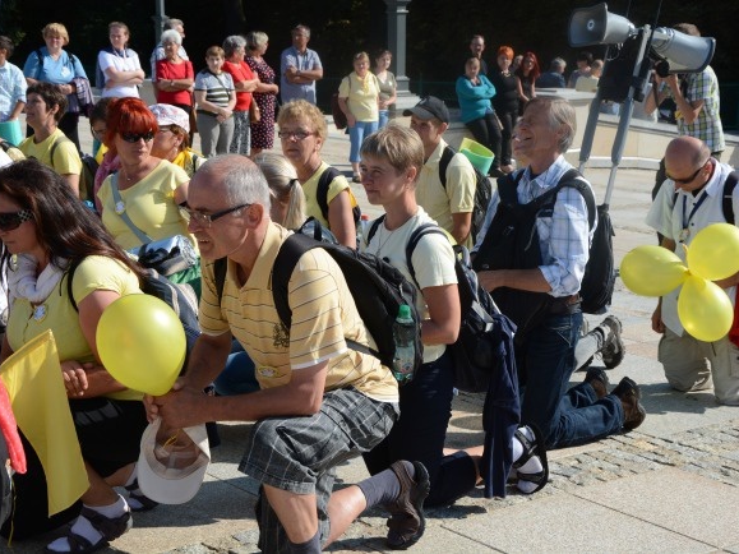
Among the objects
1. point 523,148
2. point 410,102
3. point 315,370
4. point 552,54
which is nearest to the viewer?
point 315,370

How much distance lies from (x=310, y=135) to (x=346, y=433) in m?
2.72

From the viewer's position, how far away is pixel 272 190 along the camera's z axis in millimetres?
5457

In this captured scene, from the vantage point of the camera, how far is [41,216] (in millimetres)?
4224

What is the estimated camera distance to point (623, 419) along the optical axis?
591 cm

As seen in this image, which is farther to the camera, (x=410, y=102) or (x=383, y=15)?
(x=383, y=15)

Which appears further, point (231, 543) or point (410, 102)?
point (410, 102)

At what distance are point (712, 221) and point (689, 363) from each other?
87cm

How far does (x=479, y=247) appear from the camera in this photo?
18.5ft

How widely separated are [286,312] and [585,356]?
3257 millimetres

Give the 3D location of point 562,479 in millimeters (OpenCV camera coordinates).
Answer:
(881, 924, 5275)

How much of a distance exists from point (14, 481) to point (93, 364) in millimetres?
651

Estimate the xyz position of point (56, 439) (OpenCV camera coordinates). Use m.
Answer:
(-1.09, 0.57, 4.05)

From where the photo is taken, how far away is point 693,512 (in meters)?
4.90

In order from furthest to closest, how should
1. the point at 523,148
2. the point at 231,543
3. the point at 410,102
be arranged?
the point at 410,102
the point at 523,148
the point at 231,543

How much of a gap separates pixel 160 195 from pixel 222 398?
260 centimetres

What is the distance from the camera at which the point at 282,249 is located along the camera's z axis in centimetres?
368

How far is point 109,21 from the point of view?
130 ft

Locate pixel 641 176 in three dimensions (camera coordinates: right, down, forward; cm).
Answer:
(474, -175, 2011)

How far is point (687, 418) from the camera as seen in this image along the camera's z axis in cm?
635

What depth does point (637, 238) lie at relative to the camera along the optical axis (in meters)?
13.2

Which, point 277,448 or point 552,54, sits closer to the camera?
point 277,448

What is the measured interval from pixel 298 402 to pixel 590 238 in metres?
2.24
